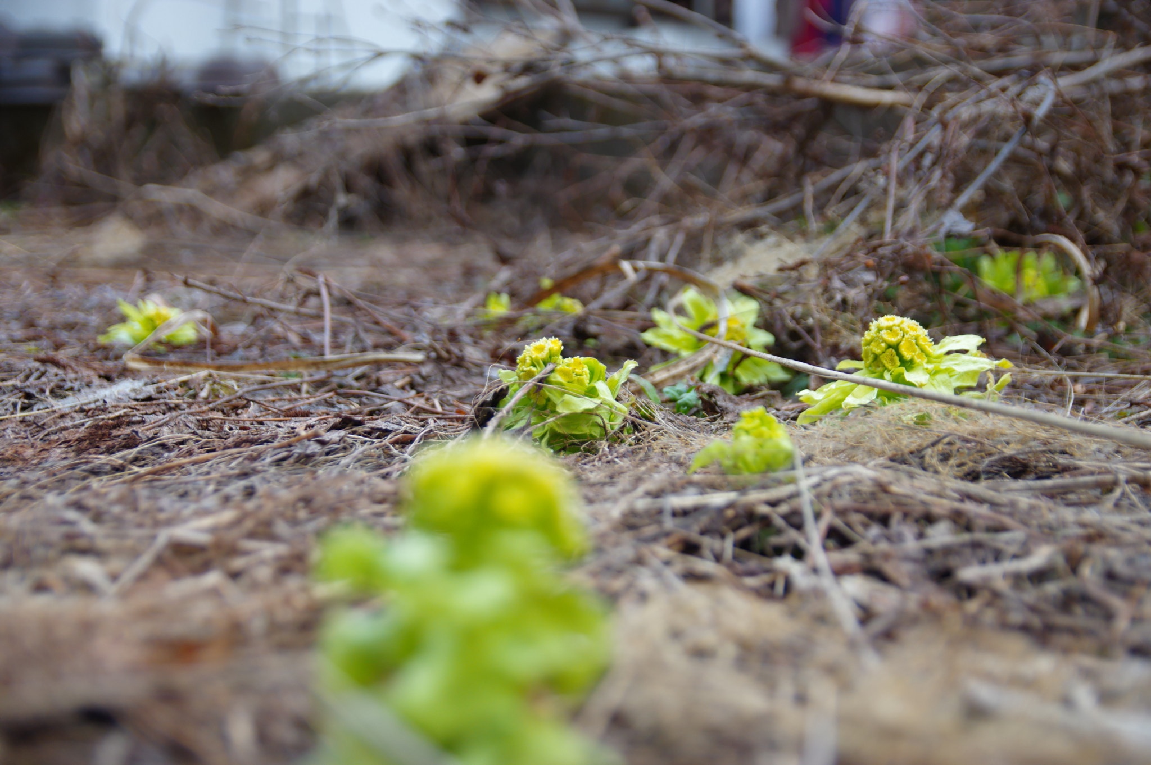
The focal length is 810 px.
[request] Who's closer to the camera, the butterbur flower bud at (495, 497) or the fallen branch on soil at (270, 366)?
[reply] It's the butterbur flower bud.
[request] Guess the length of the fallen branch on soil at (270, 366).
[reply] close to 0.215 m
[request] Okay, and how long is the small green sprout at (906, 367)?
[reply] 0.128 m end to end.
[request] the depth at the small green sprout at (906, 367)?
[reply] That's 0.487 m.
